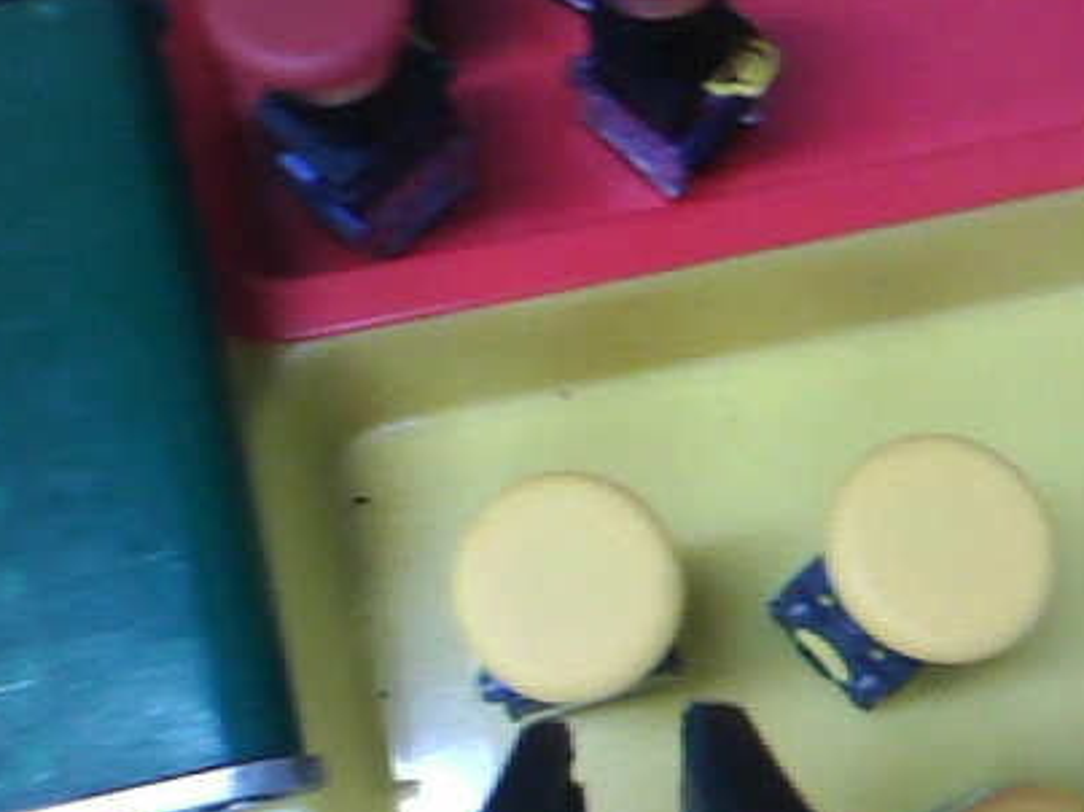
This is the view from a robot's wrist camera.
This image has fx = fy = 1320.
depth reading for the red tray: 33 cm
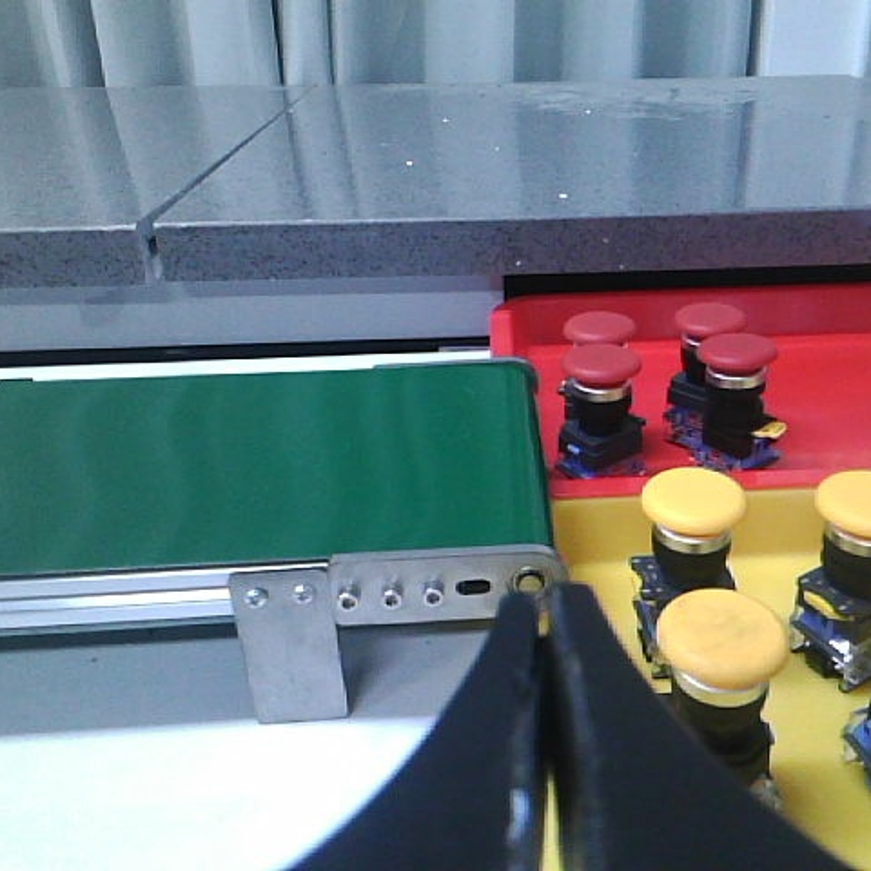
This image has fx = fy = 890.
depth reading for the red button @ (590, 363): 42 cm
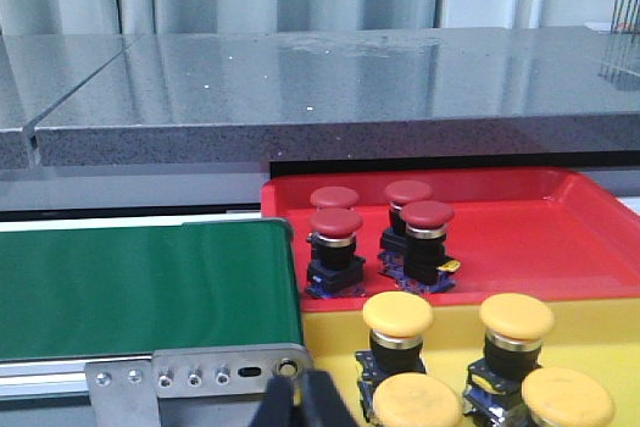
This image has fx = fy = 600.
depth reading for the red tray @ (536, 231): 57 cm
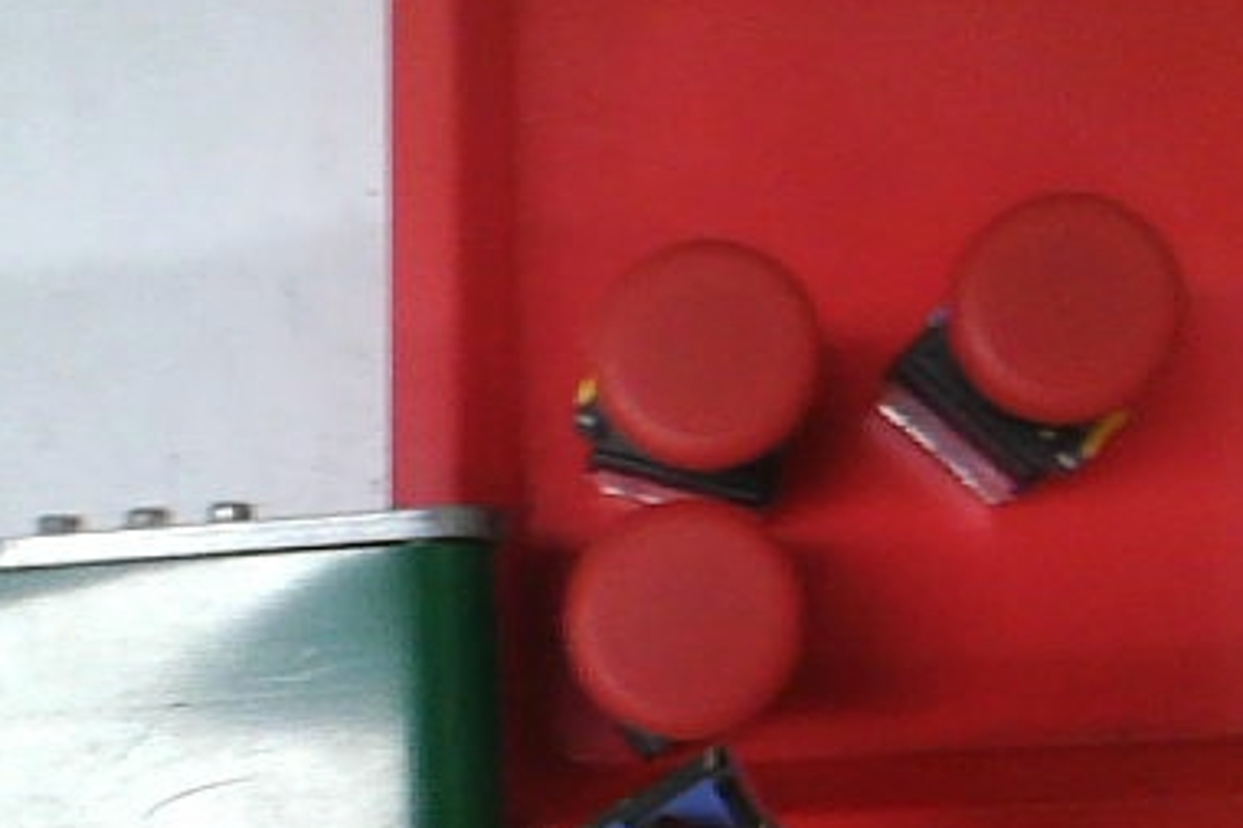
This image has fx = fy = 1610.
depth reading for the red button @ (1067, 292): 26 cm
